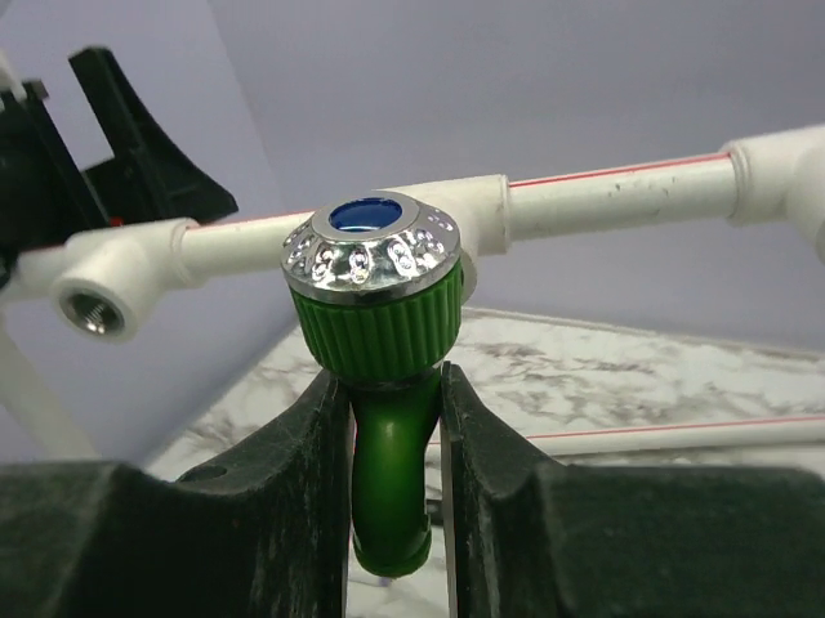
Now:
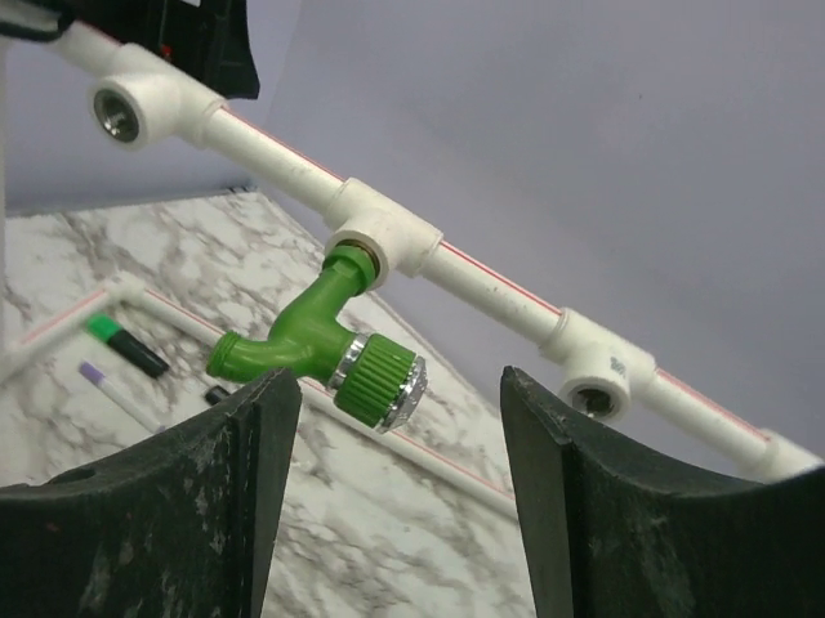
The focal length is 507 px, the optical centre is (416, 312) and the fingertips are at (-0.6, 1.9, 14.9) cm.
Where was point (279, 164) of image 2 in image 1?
[271, 239]
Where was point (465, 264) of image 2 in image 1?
[558, 186]
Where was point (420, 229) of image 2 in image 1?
[475, 187]
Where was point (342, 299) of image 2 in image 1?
[445, 334]
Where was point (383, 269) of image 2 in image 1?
[466, 267]
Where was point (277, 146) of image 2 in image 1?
[264, 222]
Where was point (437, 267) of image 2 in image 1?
[526, 214]
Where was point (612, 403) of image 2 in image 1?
out of view
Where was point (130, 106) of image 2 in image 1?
[93, 291]
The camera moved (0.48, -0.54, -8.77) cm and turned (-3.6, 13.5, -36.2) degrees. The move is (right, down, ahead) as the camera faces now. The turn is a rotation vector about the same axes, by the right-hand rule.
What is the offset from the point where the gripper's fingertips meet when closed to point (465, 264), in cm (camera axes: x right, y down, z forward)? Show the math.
In image 1: (558, 186)
Lens distortion: small
Without the rotation = (558, 186) rotated by (3.6, -13.5, 36.2) degrees = (497, 230)
Disparity in y = 230 - 264 = -34 px
Pixels from centre = 230 - 312 = -82 px
Depth = (focal length · move down - pixels from centre · move ahead) / disparity = (507 · (-0.54) - (-82) · (-8.77)) / (-34) = (-273.78 - 719.14) / (-34) = -992.92 / (-34) = 29.2 cm
Right of the camera = (x - centre x) · depth / focal length = (465 - 416) · 29.2 / 507 = 2.8 cm
Down from the camera = (y - centre y) · depth / focal length = (264 - 312) · 29.2 / 507 = -2.8 cm
Offset = (right, down, depth) - fingertips = (2.8, -2.8, 29.2) - (-0.6, 1.9, 14.9) = (3.4, -4.7, 14.3) cm
If I closed now, would that point be between the fingertips? no
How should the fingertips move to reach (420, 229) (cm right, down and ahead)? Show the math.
In image 1: (475, 187)
Lens distortion: small
Without the rotation = (475, 187) rotated by (3.6, -13.5, 36.2) degrees = (435, 180)
Disparity in y = 180 - 229 = -49 px
Pixels from centre = 180 - 312 = -132 px
Depth = (focal length · move down - pixels from centre · move ahead) / disparity = (507 · (-0.54) - (-132) · (-8.77)) / (-49) = (-273.78 - 1157.64) / (-49) = -1431.42 / (-49) = 29.2 cm
Right of the camera = (x - centre x) · depth / focal length = (420 - 416) · 29.2 / 507 = 0.2 cm
Down from the camera = (y - centre y) · depth / focal length = (229 - 312) · 29.2 / 507 = -4.8 cm
Offset = (right, down, depth) - fingertips = (0.2, -4.8, 29.2) - (-0.6, 1.9, 14.9) = (0.8, -6.7, 14.3) cm
If I closed now, would that point be between the fingertips? no
